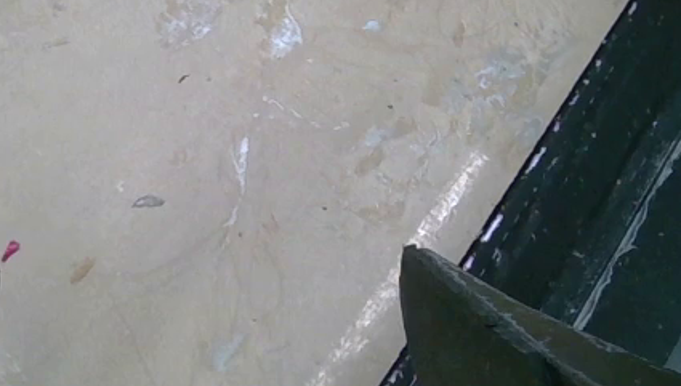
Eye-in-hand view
Which one is more in the foreground, the surface at x=457, y=13 or the surface at x=191, y=140?
The surface at x=191, y=140

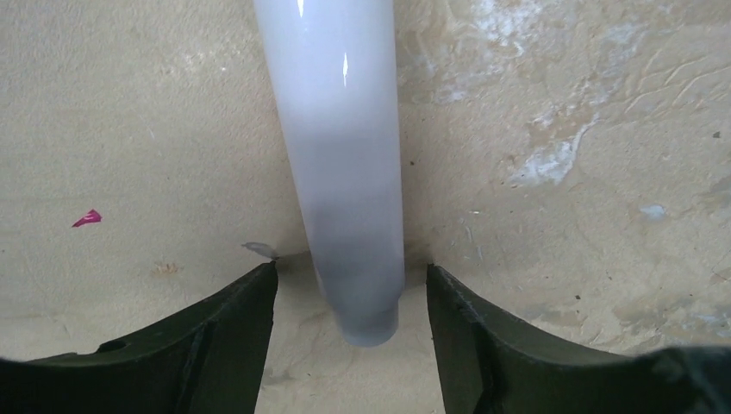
Which one is more in the foreground, the surface at x=664, y=65 or the surface at x=68, y=286?
The surface at x=664, y=65

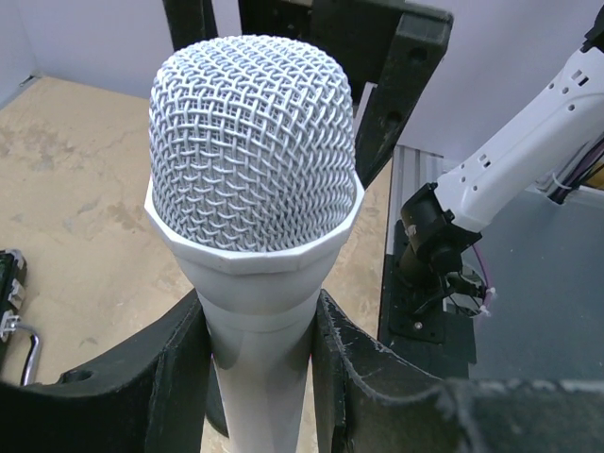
Which one is more in the foreground, the surface at x=132, y=325 or the surface at x=283, y=333?
The surface at x=283, y=333

